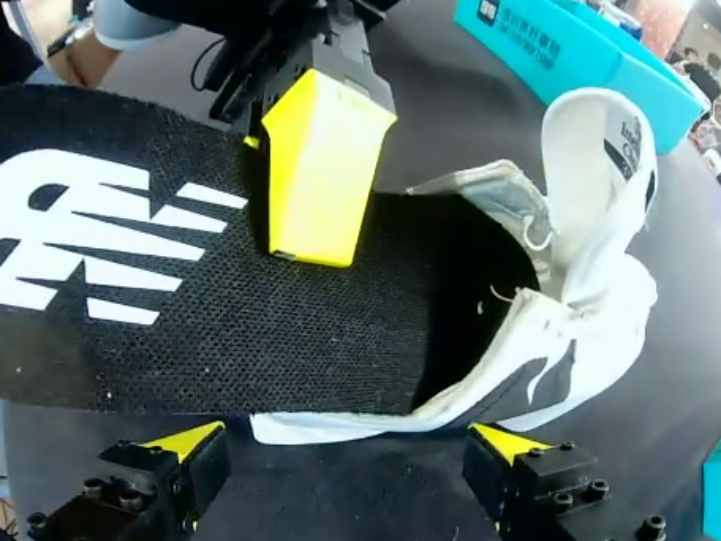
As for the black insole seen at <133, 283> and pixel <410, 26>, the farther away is pixel <410, 26>.
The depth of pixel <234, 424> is 0.169 meters.
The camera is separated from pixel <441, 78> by 0.359 meters.
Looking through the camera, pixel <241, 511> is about 0.145 meters away.
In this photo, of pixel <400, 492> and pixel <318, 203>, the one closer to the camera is pixel <318, 203>.
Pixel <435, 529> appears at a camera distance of 0.147 meters.
